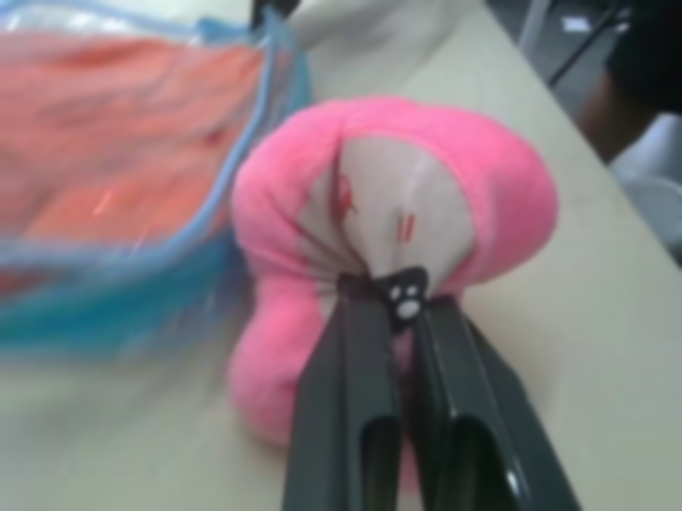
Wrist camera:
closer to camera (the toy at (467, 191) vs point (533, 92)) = The toy at (467, 191)
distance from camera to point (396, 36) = 299 millimeters
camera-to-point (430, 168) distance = 77 millimeters
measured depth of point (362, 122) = 90 millimeters
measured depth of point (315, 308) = 96 millimeters
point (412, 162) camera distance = 79 millimeters
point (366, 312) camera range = 70 millimeters
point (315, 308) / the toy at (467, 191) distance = 42 millimeters
